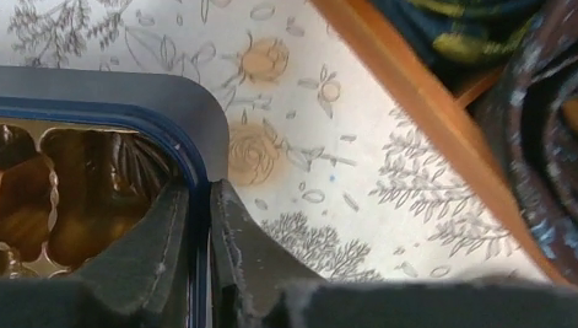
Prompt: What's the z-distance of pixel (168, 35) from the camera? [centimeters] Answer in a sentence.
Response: Pixel (168, 35) has a depth from the camera of 21.4 centimeters.

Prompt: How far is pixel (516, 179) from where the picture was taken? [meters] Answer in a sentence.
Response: The distance from the camera to pixel (516, 179) is 0.148 meters.

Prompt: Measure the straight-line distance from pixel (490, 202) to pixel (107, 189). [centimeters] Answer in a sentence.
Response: The distance separating pixel (490, 202) and pixel (107, 189) is roughly 14.7 centimeters.

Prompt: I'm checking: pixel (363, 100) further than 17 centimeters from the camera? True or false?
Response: True

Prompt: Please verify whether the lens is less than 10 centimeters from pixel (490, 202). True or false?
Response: False

